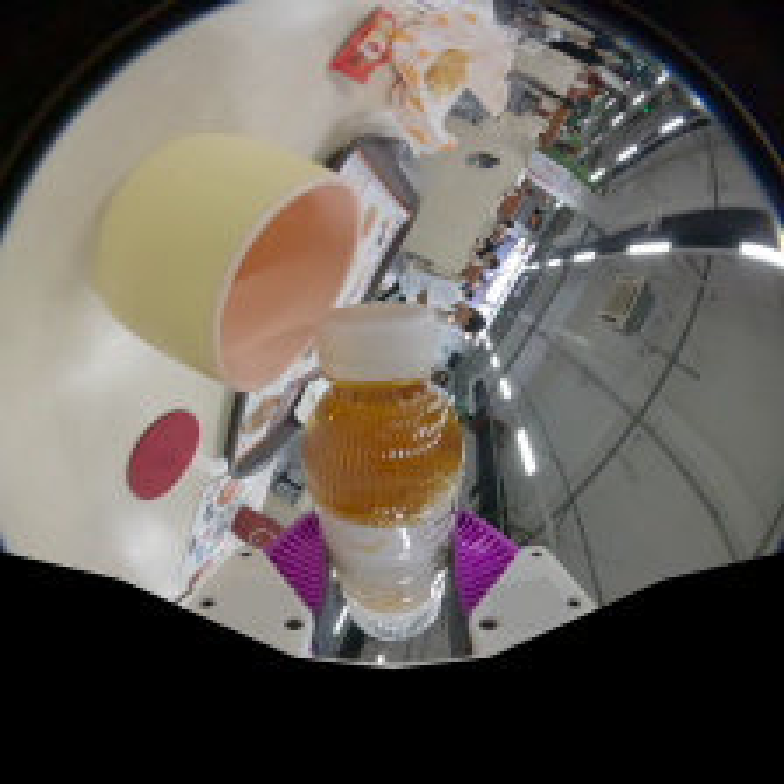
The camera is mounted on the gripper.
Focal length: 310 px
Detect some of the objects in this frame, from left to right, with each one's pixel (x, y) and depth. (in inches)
1. red round coaster: [162, 456], 7.4 in
2. pale yellow cup: [225, 253], 2.3 in
3. black tray: [393, 159], 8.9 in

